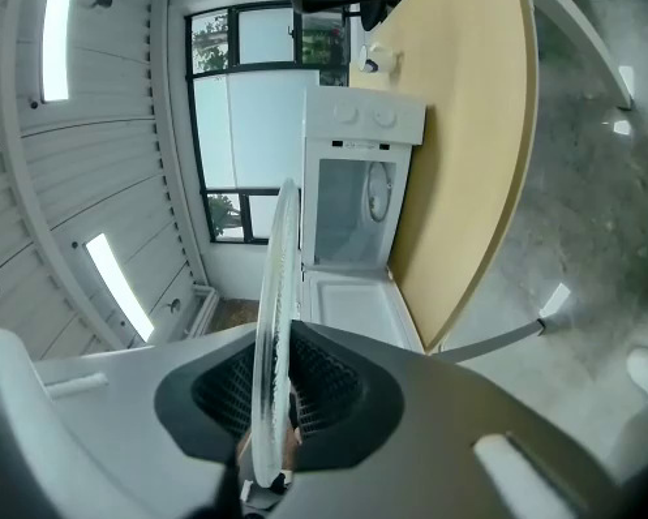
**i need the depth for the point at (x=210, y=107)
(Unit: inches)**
About 91.5 inches

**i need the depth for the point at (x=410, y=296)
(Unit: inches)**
About 18.1 inches

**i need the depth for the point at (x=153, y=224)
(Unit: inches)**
About 97.6 inches

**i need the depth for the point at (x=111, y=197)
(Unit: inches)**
About 62.7 inches

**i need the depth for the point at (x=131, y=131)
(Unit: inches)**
About 65.6 inches

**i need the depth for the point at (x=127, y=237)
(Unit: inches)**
About 76.7 inches

